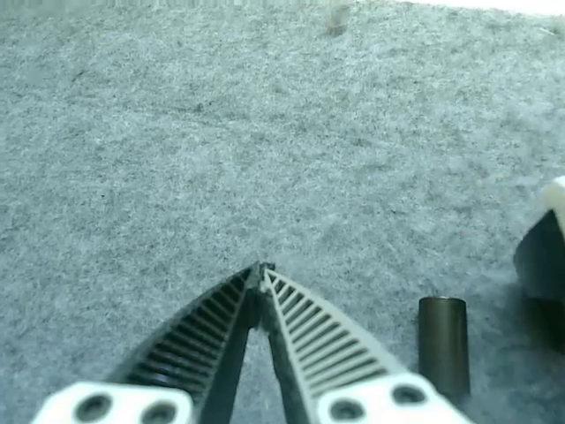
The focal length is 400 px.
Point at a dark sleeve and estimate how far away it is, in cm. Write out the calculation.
Location: (443, 344)
Edges: (419, 351), (468, 350)
Size in the image = √((468 − 419)² + (351 − 350)²) = 49 px
True size ≈ 1.8 cm
Depth = focal length × true size ÷ size in the image = 400 × 1.8 ÷ 49 = 14.7 cm
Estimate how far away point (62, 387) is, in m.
0.174
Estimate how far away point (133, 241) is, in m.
0.198
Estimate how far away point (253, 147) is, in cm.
21.0
